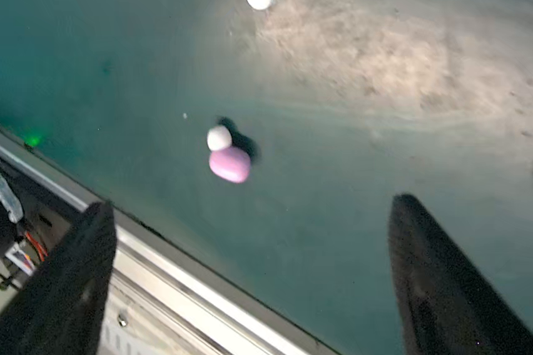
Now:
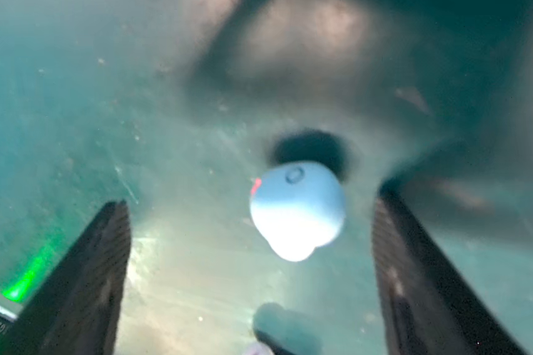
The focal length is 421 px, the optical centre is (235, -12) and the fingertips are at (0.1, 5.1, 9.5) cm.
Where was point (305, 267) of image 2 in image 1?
[262, 44]
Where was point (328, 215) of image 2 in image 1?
out of view
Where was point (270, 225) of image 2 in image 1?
out of view
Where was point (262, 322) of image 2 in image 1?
[227, 106]
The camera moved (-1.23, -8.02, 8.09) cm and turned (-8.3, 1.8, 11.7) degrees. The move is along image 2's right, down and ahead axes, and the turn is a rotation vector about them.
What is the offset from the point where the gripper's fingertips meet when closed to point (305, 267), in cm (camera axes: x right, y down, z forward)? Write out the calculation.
Same point in image 1: (262, 44)
Lens distortion: small
Without the rotation = (262, 44) rotated by (8.3, -1.8, -11.7) degrees = (253, -22)
Disparity in y = -22 - 267 = -289 px
Pixels from centre = -22 - (-12) = -10 px
Depth = (focal length × move down - pixels from centre × move ahead) / disparity = (421 × (-8.02) - (-10) × 8.09) / (-289) = (-3376.42 - (-80.9)) / (-289) = -3295.52 / (-289) = 11.4 cm
Right of the camera ≈ 1.9 cm
Down from the camera ≈ 7.1 cm
From the fingertips = (right, down, depth) - fingertips = (1.9, 7.1, 11.4) - (0.1, 5.1, 9.5) = (1.8, 2.0, 1.9) cm
Would the fingertips close on that exact spot? no
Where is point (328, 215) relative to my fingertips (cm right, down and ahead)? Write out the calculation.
Same point in image 1: out of view, so can't triangulate
Estimated depth ≈ 8.7 cm
Right of the camera ≈ 1.9 cm
Down from the camera ≈ 4.4 cm
From the fingertips = (right, down, depth) - fingertips = (1.9, 4.4, 8.7) - (0.1, 5.1, 9.5) = (1.8, -0.7, -0.8) cm
Would the fingertips close on that exact spot? yes
